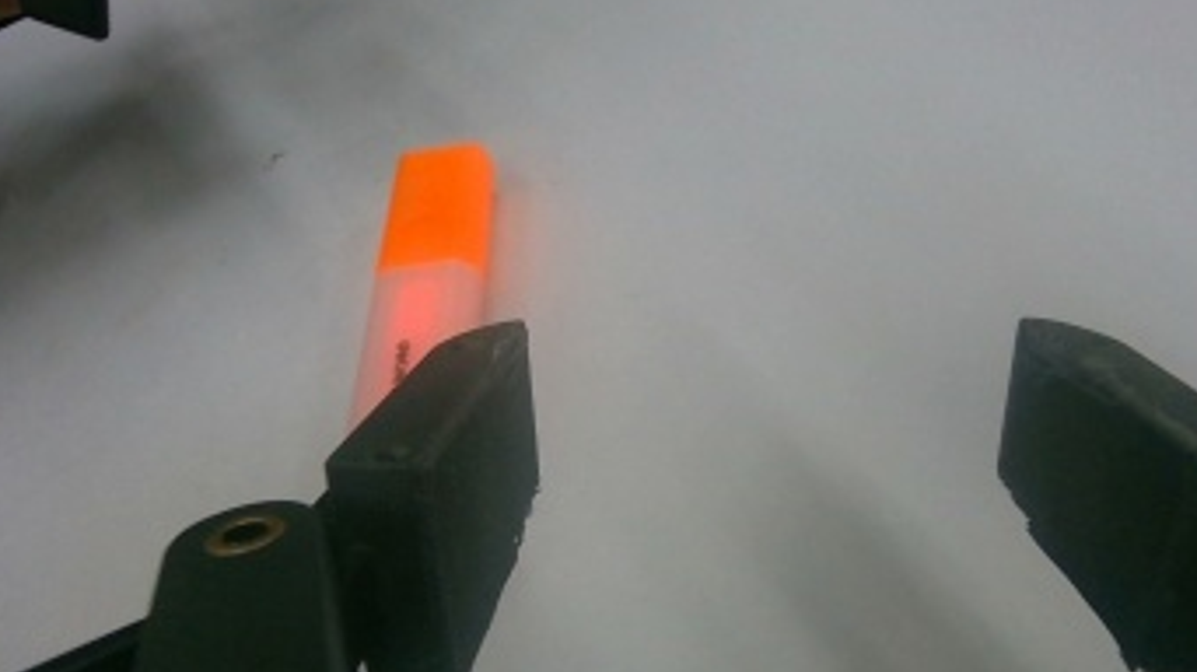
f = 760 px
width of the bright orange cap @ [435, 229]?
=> 24 mm
